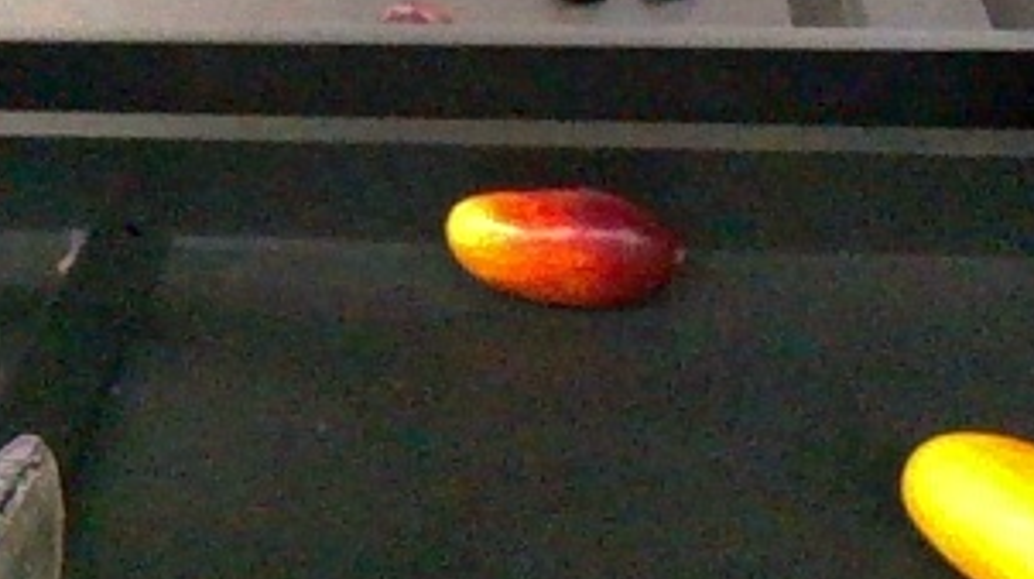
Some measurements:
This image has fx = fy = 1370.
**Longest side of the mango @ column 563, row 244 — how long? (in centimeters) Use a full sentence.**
The true length of the mango @ column 563, row 244, not its pixel size, is 13 centimeters.

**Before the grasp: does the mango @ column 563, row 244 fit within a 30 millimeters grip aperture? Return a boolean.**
False

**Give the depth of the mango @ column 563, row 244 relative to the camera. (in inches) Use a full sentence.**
The mango @ column 563, row 244 appears at a camera distance of 30 inches.

